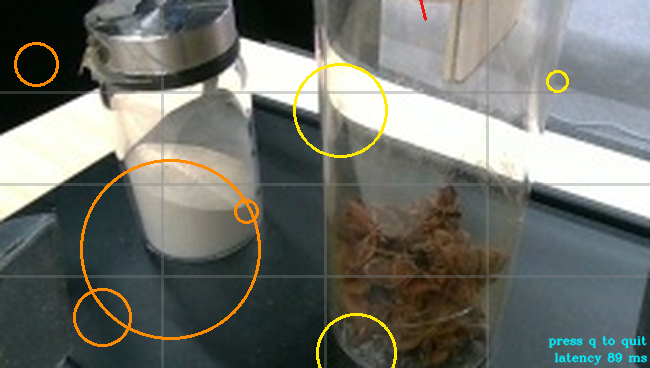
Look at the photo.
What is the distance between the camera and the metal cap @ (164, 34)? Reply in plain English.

The metal cap @ (164, 34) sits about 0.203 m away.

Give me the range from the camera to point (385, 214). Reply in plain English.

About 0.175 m.

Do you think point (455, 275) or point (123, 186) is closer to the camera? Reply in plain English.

Point (455, 275) is in front.

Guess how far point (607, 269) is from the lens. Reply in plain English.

Point (607, 269) sits about 0.257 m away.

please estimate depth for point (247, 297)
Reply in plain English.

Its depth is about 0.250 m.

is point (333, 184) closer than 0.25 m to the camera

yep

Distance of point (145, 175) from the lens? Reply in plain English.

Roughly 0.239 m from the viewpoint.

